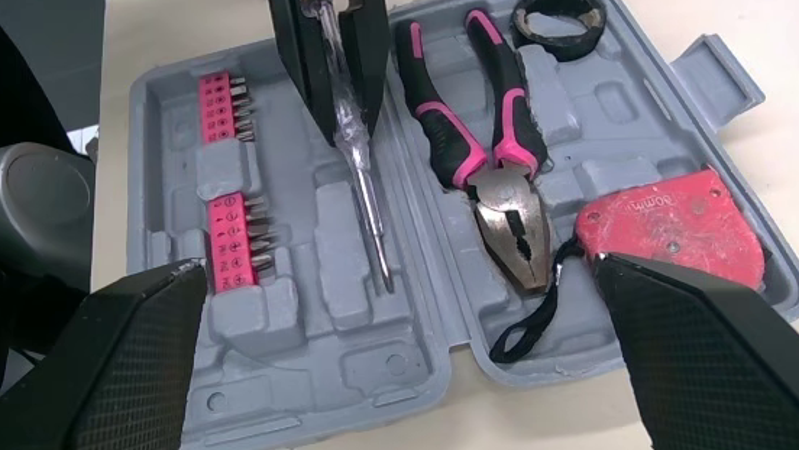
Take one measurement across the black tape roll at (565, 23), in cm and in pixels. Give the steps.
Real span ≈ 4.4 cm
Edges: (518, 4), (600, 38)
Span in the image = √((600 - 518)² + (38 - 4)²) = 89 px
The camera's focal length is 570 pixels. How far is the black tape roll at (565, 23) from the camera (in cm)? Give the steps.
Distance = focal length × real span / span in the image = 570 × 4.4 / 89 = 28.2 cm
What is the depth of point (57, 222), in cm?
38.2
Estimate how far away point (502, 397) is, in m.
0.204
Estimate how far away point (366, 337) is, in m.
0.216
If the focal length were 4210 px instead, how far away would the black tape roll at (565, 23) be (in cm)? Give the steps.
Distance = focal length × real span / span in the image = 4210 × 4.4 / 89 = 208.1 cm
